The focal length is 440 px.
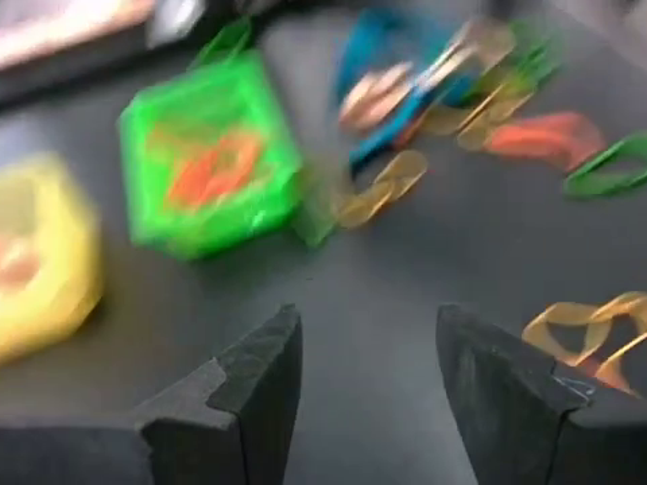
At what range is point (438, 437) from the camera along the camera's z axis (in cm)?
24.8

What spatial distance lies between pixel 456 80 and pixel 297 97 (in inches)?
5.92

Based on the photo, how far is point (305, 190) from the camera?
1.189ft

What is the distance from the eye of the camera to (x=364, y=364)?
0.278m

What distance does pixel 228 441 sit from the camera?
0.053 metres

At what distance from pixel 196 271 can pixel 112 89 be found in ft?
0.923

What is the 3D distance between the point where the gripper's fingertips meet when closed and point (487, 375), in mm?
36

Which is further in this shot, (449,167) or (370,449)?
(449,167)

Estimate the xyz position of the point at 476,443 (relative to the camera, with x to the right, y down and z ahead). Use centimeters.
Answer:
(2.9, 3.9, 8.3)

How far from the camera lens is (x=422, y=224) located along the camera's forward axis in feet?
1.069

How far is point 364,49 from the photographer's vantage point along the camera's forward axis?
0.448m

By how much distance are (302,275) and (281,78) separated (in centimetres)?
23.3

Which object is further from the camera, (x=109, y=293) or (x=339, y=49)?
(x=339, y=49)

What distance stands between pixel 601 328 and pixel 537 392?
246 mm

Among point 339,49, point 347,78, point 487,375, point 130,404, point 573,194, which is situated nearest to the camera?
point 487,375

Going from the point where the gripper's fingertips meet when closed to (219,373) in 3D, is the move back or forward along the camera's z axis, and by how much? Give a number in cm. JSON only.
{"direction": "back", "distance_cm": 4.0}

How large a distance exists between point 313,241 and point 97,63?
37.2 cm

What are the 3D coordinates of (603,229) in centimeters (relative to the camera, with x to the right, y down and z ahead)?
(19.4, -0.9, 29.7)

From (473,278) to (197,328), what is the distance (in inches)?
7.77

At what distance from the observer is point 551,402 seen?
6.0cm

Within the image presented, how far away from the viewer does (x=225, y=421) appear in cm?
5.5

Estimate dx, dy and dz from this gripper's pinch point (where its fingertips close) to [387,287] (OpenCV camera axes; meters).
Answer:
(0.033, 0.011, 0.194)

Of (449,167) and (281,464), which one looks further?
(449,167)

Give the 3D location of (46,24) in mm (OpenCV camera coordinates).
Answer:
(-370, -291, 586)

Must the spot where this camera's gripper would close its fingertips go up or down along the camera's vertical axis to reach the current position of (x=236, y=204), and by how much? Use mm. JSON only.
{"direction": "up", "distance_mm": 47}

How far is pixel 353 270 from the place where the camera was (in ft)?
1.035

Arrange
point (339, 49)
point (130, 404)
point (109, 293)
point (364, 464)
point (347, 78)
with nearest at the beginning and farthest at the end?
point (364, 464) < point (130, 404) < point (109, 293) < point (347, 78) < point (339, 49)
